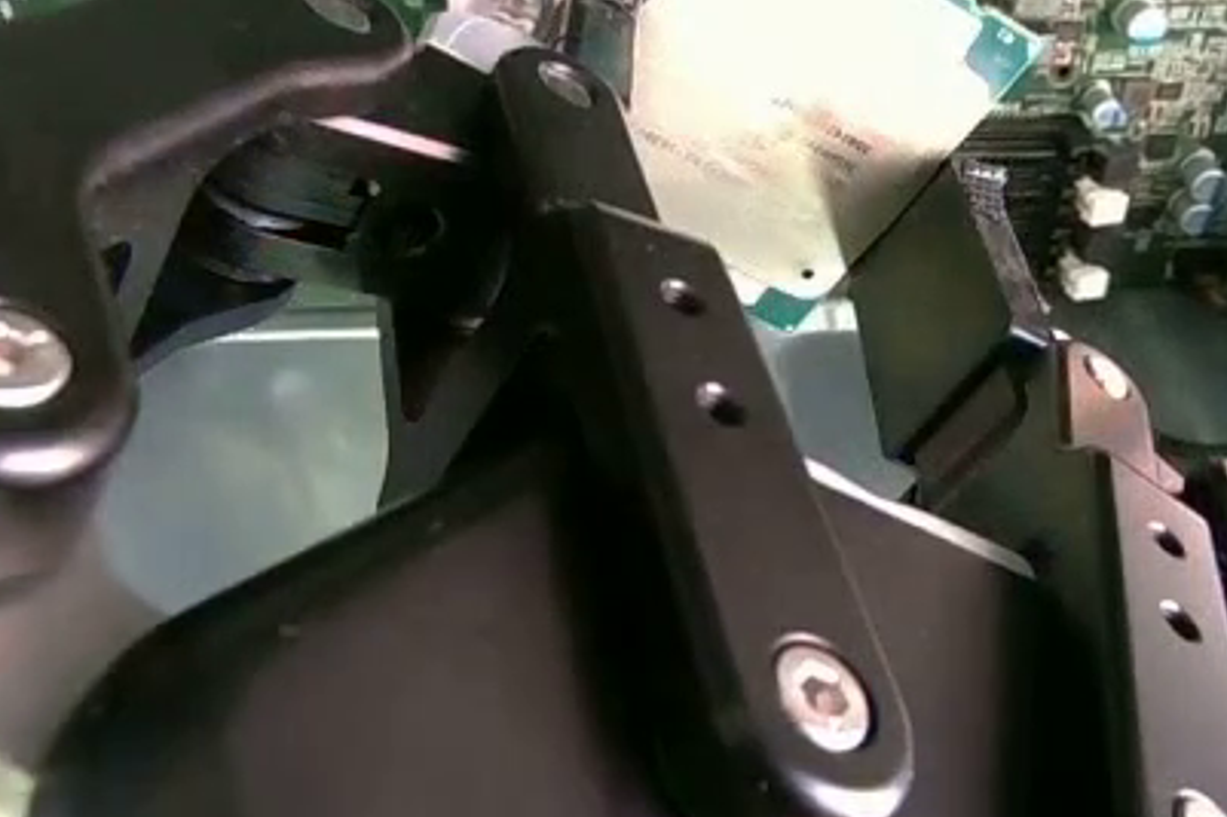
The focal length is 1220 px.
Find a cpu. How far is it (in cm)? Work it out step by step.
Pixel: (800, 84)
Edge pixels: (636, 1), (920, 183)
Apparent size = √((920 − 636)² + (183 − 1)²) = 337 px
Actual size ≈ 4.4 cm
Depth = focal length × actual size ÷ apparent size = 1220 × 4.4 ÷ 337 = 15.9 cm
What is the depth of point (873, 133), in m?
0.152
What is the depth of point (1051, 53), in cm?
25.5
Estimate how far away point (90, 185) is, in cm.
7.6
